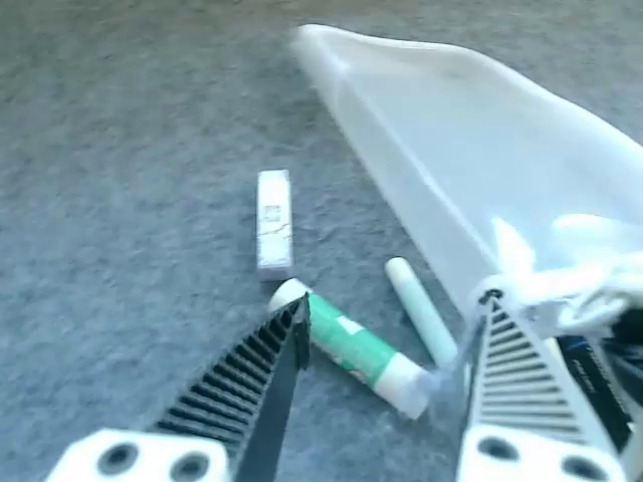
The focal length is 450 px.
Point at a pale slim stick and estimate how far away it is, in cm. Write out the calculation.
Location: (422, 312)
Edge pixels: (393, 258), (449, 361)
Span in pixels = √((449 − 393)² + (361 − 258)²) = 117 px
True span ≈ 5.8 cm
Depth = focal length × true span ÷ span in pixels = 450 × 5.8 ÷ 117 = 22.3 cm
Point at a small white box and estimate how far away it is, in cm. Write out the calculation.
Location: (273, 222)
Edge pixels: (256, 224), (291, 224)
Span in pixels = 291 − 256 = 35 px
True span ≈ 1.9 cm
Depth = focal length × true span ÷ span in pixels = 450 × 1.9 ÷ 35 = 24.4 cm
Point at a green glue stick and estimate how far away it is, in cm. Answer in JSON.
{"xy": [352, 346], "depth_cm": 20.5}
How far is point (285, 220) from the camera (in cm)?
24.5
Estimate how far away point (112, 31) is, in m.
0.36
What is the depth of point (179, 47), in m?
0.35
